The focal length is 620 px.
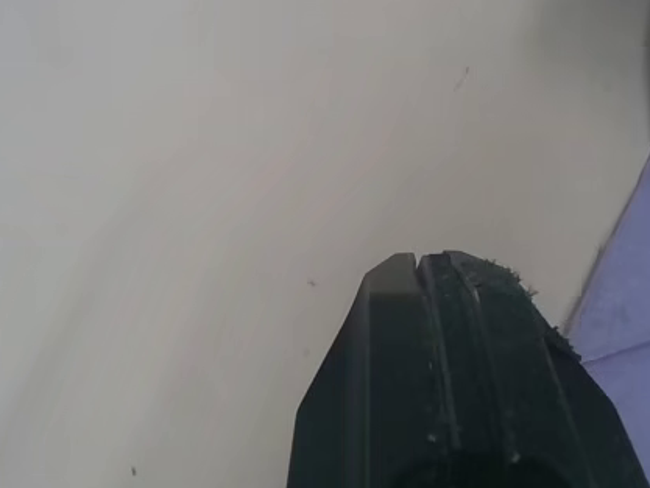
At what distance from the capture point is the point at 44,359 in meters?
0.166

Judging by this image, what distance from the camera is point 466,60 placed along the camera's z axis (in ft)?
0.616

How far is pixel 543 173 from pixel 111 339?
0.121 meters

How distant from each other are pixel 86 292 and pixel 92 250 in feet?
0.044

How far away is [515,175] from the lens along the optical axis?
6.39 inches

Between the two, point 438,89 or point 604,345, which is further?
point 438,89

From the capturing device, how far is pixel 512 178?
16.2cm

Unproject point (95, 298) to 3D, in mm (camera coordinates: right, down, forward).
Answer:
(-61, 15, 172)

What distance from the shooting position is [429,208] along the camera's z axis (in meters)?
0.162

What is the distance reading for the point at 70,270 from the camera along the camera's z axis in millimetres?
179

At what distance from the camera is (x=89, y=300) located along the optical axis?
17.2cm

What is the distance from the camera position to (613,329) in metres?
0.134

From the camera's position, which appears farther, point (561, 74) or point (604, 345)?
point (561, 74)

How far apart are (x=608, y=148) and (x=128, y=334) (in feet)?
0.449

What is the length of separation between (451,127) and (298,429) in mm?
125

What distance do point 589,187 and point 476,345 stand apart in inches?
4.29

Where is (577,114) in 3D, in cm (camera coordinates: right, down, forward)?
(7.2, -3.7, 16.8)

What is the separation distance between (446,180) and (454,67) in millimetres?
44

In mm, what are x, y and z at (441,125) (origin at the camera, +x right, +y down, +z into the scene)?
(34, -35, 176)

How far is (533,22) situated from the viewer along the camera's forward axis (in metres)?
0.190
